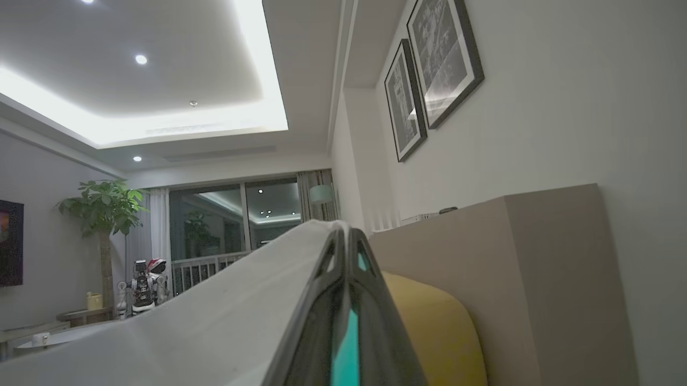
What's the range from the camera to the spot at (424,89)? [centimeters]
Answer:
It's 132.4 centimeters away.
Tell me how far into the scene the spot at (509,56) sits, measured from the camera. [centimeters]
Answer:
80.9 centimeters from the camera.
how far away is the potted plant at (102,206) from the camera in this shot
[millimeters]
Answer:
The depth is 2934 millimeters.
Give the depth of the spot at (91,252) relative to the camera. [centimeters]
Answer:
304.1 centimeters.
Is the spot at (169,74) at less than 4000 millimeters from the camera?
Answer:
Yep
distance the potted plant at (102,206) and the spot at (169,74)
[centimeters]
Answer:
~177.8 centimeters
